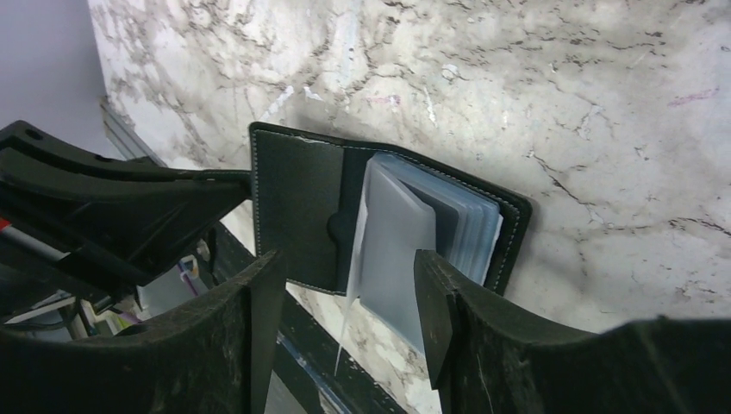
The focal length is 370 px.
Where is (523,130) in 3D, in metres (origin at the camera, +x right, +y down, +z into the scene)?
(0.060, -0.031, 0.144)

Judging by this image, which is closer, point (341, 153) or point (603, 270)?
point (603, 270)

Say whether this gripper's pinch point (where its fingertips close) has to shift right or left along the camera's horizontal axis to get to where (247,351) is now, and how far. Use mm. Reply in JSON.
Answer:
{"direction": "left", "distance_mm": 24}

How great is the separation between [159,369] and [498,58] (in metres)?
0.14

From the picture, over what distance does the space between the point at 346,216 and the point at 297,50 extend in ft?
0.35

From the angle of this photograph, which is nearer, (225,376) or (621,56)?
(225,376)

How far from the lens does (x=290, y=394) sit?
0.39 metres

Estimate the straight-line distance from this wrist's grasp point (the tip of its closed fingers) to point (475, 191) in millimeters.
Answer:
59

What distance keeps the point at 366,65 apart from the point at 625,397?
0.594ft

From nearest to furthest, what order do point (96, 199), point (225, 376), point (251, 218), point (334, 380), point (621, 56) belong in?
point (225, 376)
point (621, 56)
point (96, 199)
point (334, 380)
point (251, 218)

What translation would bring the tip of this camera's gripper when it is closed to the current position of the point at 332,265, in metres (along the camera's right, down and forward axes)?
(-0.015, 0.016, 0.079)

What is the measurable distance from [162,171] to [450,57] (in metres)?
0.18

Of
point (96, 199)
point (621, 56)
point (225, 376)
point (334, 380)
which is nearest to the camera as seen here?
point (225, 376)

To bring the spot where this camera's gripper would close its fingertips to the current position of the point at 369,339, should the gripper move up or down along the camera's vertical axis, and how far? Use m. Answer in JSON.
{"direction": "down", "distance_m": 0.072}

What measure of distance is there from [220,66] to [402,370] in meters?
0.27

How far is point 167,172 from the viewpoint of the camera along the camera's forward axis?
23.0 cm

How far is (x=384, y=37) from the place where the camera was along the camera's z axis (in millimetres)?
178

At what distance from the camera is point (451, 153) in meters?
0.17

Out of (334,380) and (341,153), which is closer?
(341,153)

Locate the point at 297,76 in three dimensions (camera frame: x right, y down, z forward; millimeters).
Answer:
(-44, -83, 232)

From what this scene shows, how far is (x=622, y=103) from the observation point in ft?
0.39

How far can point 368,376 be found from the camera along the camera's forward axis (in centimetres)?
27.4

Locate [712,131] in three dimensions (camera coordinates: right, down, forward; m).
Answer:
(0.099, -0.022, 0.107)

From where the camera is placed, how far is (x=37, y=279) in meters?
0.19

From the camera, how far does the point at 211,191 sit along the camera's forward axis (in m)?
0.23

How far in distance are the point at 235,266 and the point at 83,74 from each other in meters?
0.44

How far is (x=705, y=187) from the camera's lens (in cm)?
11.1
